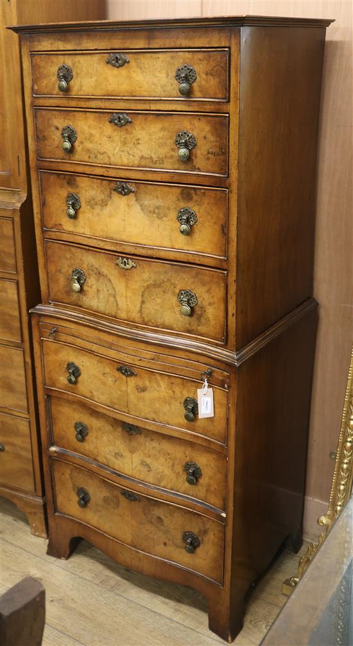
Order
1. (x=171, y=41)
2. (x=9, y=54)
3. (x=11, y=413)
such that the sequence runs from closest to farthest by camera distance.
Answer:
1. (x=171, y=41)
2. (x=9, y=54)
3. (x=11, y=413)

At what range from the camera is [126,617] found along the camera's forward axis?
229cm

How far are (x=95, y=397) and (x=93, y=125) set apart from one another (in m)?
0.82

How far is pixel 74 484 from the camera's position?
8.01ft

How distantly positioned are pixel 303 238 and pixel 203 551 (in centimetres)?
101

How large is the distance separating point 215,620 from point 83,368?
2.88 feet

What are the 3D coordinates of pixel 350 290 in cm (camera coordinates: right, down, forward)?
(56, -10, 233)

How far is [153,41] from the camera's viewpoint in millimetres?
1788

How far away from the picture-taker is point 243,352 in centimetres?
195

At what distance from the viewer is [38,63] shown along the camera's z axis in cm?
204

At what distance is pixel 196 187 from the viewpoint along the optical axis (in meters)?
1.85

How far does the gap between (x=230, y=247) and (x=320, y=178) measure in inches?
24.1

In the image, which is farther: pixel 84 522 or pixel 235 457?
pixel 84 522

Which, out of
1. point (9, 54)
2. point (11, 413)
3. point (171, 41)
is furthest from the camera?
point (11, 413)

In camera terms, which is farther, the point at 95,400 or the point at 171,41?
the point at 95,400

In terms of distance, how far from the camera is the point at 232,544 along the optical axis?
211 cm

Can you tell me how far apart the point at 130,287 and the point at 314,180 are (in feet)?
2.23

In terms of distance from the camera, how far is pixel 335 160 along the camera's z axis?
2.25m

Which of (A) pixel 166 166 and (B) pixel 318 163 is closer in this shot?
(A) pixel 166 166

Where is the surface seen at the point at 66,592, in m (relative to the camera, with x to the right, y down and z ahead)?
(-0.37, 0.90, 2.40)

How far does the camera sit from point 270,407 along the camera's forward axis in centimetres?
218

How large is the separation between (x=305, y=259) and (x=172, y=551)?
1.01 metres

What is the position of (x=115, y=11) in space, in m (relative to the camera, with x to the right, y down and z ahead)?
(-0.21, -1.10, 2.54)
